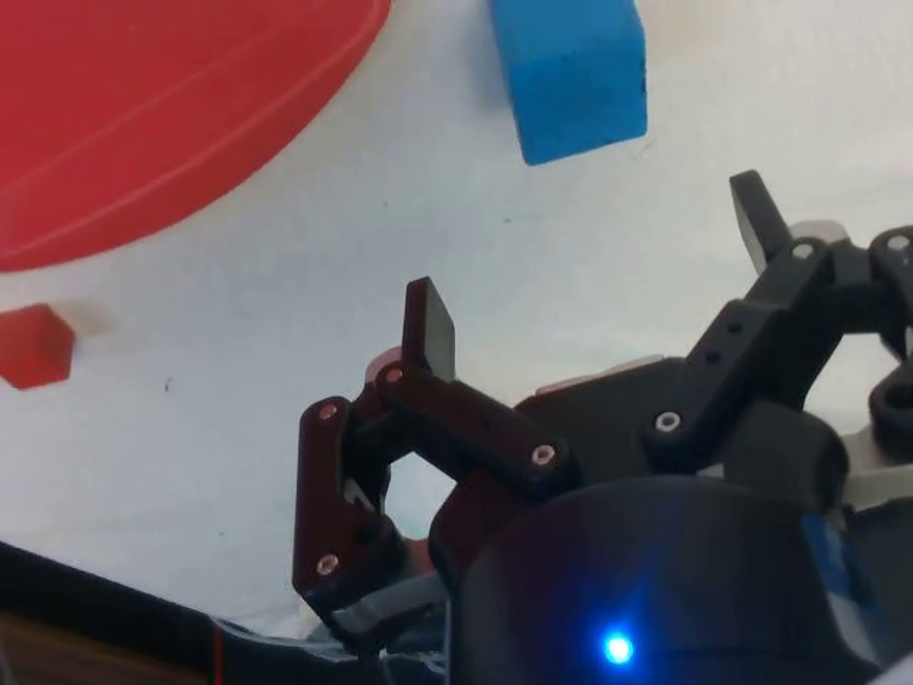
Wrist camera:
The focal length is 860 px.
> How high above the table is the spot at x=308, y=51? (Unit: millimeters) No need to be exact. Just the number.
17
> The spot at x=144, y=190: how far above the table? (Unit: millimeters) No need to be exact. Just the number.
31
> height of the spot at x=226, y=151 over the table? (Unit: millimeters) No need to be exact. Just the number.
30
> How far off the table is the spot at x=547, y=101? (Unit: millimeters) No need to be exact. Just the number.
50
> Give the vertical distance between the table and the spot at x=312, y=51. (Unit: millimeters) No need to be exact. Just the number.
17
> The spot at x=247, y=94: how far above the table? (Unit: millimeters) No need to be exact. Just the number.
20
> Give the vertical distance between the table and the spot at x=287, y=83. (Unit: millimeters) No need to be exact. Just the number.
22
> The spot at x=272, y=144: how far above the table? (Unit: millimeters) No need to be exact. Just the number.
29
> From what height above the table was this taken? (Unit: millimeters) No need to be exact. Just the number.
298
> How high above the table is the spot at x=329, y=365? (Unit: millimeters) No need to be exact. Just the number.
0
